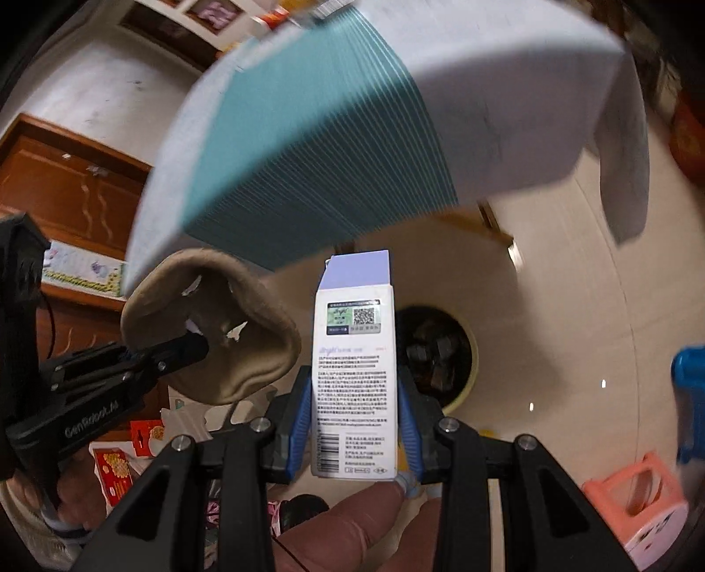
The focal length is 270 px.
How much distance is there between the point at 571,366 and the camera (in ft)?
1.68

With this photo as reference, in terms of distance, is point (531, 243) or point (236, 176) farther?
point (531, 243)

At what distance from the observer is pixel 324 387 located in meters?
0.10

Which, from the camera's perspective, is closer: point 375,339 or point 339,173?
point 375,339

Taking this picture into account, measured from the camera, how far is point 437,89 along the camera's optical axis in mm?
114

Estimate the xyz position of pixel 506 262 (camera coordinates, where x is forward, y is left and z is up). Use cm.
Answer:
(64.3, -41.3, 11.0)

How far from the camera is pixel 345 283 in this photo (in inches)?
4.86

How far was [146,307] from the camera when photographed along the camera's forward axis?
0.391ft

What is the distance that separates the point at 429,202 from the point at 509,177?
7.6cm

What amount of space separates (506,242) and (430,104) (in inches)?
23.87

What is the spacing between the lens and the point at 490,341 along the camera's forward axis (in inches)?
25.03

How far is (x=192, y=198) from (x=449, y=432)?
0.928ft

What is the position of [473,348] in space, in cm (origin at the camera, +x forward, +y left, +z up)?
(44.4, -21.5, -8.1)

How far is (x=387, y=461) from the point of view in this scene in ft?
0.29

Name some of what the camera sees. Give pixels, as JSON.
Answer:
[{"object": "pink stool", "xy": [635, 497]}]

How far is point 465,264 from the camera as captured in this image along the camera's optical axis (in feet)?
2.30

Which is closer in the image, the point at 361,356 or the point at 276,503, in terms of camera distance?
the point at 361,356

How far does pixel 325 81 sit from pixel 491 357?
0.68m
